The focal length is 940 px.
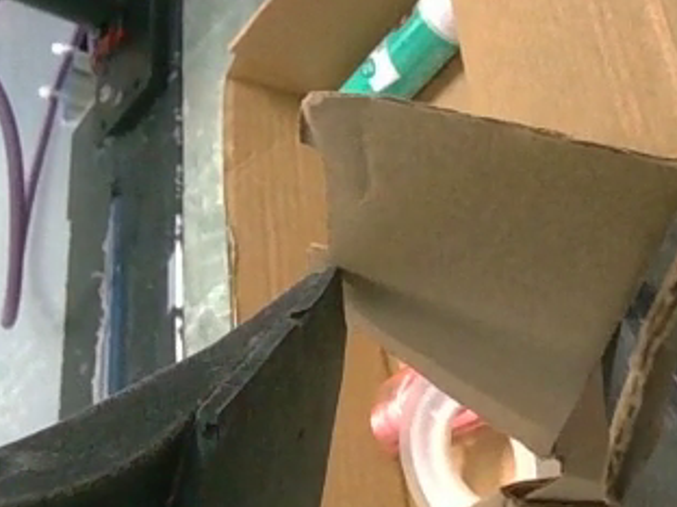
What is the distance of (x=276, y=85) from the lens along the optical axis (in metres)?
0.327

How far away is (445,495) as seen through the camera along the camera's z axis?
0.236 meters

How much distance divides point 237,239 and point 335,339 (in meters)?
0.153

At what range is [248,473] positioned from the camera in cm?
10.2

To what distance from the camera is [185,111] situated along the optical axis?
482 mm

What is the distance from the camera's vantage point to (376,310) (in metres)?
0.145

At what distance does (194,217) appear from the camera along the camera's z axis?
1.442 feet

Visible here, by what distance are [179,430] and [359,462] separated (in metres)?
0.188

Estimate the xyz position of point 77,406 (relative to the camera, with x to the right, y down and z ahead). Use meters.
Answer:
(-0.121, 0.072, 0.484)

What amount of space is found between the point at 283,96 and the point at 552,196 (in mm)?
225

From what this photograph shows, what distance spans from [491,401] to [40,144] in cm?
55.0

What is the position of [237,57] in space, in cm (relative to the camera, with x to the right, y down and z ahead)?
(-3.2, -6.5, 31.7)

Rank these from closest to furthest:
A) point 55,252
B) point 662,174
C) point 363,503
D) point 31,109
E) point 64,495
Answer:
point 64,495 < point 662,174 < point 363,503 < point 55,252 < point 31,109

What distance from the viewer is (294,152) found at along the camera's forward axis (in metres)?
0.317

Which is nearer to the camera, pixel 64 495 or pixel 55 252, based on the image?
pixel 64 495

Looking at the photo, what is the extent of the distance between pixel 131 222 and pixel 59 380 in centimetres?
9.0

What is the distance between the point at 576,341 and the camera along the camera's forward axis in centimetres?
12.6

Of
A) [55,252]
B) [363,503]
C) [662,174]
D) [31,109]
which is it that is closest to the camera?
[662,174]

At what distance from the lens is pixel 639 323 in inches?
4.43

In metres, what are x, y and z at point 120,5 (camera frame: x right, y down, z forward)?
(-0.120, -0.141, 0.551)

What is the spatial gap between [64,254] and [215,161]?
165 mm

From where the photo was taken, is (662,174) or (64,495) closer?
(64,495)

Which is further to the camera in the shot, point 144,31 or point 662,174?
point 144,31
